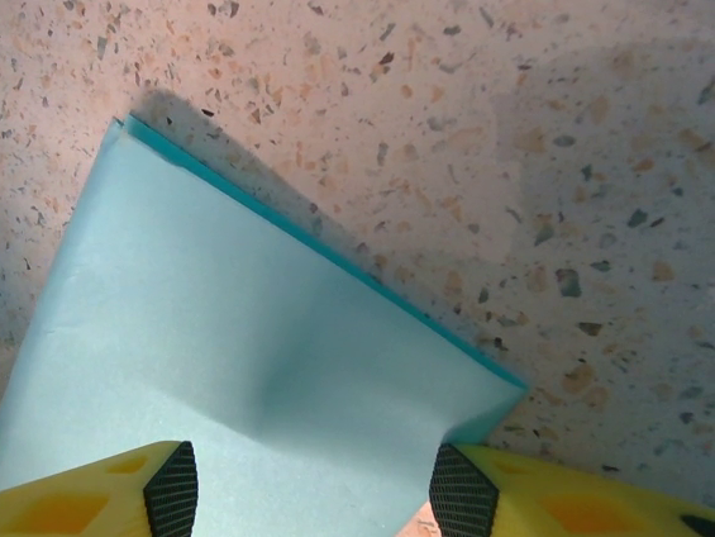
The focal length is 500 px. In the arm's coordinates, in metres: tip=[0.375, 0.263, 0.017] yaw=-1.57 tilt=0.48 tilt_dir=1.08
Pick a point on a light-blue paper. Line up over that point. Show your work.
Light-blue paper: at (196, 321)
Spot straight below the gripper: (333, 446)
Gap right in the image ≈ -0.031 m
Gap up in the image ≈ 0.023 m
Image right, in the arm's axes = (cos(yaw), sin(yaw)) = (cos(-1.57), sin(-1.57)) = (0.001, -1.000)
Image up, in the arm's axes = (-sin(yaw), cos(yaw)) = (1.000, 0.001)
Move = gap right * image right + gap up * image up = -0.031 * (0.001, -1.000) + 0.023 * (1.000, 0.001) = (0.023, 0.031) m
Target = tip + move = (0.375, 0.263) + (0.023, 0.031) = (0.398, 0.294) m
Distance to move = sqrt(0.023^2 + 0.031^2) = 0.039 m
Lined up already (within 0.02 m)? 0.039 >= 0.02, so no
